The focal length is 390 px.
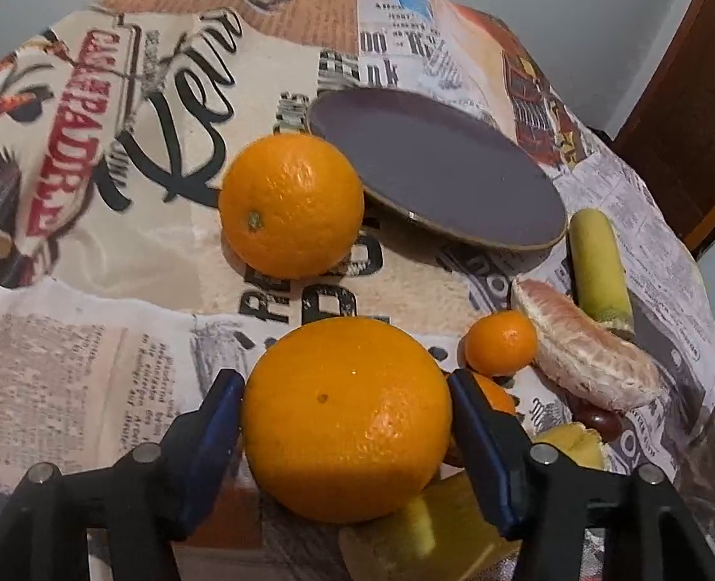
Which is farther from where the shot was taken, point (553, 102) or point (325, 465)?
point (553, 102)

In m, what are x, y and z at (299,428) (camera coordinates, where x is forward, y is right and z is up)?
(0.092, -0.014, -0.034)

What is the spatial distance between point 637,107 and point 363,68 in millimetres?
2086

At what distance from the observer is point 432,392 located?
0.327 feet

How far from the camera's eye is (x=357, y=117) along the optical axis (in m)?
0.268

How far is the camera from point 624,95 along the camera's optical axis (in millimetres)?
1613

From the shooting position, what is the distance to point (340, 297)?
0.184m

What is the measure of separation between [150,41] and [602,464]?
455 mm

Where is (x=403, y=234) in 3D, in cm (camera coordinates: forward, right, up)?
(21.6, 2.6, 3.1)

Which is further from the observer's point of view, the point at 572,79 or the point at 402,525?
the point at 572,79

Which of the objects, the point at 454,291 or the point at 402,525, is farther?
the point at 454,291

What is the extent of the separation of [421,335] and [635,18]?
2.131 m

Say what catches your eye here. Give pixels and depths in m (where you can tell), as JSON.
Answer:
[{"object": "purple plate", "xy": [447, 171], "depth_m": 0.270}, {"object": "small mandarin", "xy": [492, 393]}, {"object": "desk", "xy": [48, 362], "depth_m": 0.116}]

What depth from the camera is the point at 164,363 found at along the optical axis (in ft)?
0.465

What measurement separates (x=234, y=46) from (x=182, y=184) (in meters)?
0.192

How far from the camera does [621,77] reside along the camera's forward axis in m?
1.507

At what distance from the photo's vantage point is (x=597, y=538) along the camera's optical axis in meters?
0.127

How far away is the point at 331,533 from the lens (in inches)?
4.64
